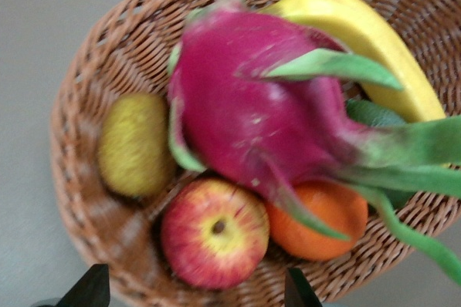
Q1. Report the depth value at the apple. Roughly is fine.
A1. 18 centimetres

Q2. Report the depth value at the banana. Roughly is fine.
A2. 21 centimetres

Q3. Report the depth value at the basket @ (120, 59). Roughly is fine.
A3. 20 centimetres

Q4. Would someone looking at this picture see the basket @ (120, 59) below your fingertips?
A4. nope

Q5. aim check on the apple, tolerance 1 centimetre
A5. nope

